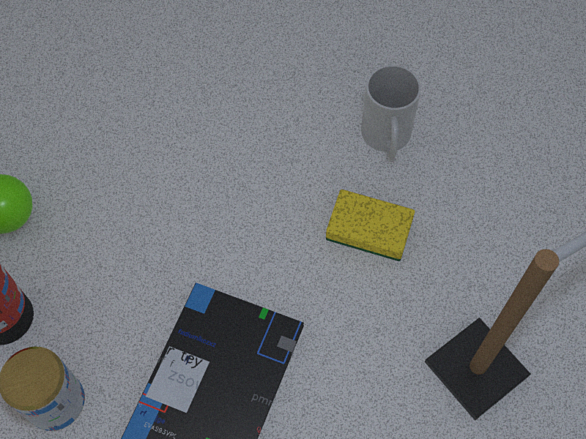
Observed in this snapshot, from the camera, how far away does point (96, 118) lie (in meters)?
1.239

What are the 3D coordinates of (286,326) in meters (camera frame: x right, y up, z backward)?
(-0.008, -0.137, -1.083)

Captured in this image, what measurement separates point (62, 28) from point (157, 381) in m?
0.590

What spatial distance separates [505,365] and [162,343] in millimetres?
431

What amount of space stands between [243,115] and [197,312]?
1.022 ft

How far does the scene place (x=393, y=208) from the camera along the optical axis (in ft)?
3.731

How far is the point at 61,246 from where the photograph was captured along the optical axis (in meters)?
1.148

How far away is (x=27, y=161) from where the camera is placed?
3.963ft

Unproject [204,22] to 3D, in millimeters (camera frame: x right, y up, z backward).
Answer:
(-138, 306, -1316)

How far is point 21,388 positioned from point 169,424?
18.3cm

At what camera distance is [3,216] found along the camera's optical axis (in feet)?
3.618

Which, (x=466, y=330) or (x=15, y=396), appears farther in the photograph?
(x=466, y=330)

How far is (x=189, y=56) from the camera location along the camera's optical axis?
4.223 feet

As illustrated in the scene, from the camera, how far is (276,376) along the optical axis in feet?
3.458

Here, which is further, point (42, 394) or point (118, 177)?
point (118, 177)

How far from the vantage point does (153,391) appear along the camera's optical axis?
3.435 ft

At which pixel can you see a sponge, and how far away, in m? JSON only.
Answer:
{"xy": [370, 224], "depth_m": 1.127}

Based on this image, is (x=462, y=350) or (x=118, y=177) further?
(x=118, y=177)

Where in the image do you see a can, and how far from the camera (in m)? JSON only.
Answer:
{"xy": [42, 388], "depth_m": 0.949}
